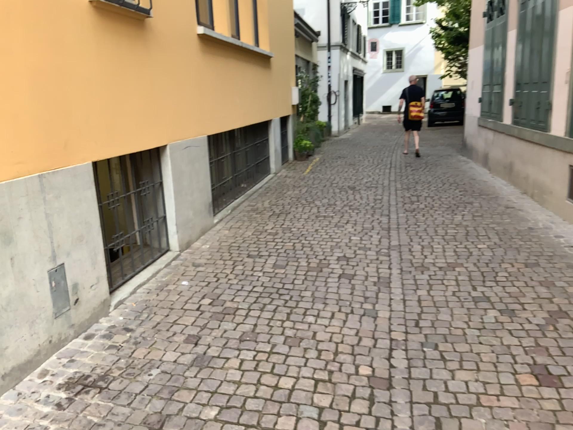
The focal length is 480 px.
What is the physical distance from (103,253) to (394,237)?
112 inches

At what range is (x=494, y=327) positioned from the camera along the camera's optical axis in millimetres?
2998

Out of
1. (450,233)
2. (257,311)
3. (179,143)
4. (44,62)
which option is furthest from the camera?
(450,233)

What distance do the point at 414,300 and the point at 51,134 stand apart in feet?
8.52

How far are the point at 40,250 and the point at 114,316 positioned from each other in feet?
2.60

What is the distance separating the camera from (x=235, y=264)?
420 cm

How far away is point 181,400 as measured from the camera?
2361 millimetres

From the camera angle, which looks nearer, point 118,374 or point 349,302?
point 118,374

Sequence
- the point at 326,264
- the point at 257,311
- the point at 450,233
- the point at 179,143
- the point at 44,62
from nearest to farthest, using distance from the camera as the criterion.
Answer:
the point at 44,62
the point at 257,311
the point at 326,264
the point at 179,143
the point at 450,233

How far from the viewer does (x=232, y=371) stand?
2.61m

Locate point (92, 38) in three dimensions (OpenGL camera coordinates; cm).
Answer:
(-122, 114, -308)

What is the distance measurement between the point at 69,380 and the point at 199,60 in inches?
135

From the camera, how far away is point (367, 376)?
8.41 ft

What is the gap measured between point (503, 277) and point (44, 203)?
3.27m

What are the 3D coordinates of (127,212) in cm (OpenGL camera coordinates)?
(-121, 2, -376)

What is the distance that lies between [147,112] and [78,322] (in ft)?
5.73

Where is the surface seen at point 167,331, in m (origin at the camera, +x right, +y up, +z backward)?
(-0.72, -0.74, -3.05)

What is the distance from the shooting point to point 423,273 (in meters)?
3.92

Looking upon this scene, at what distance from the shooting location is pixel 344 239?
16.0 ft

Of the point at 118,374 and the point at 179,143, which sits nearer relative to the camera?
the point at 118,374

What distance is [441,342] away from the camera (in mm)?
2859

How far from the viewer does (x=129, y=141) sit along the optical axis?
3600 millimetres
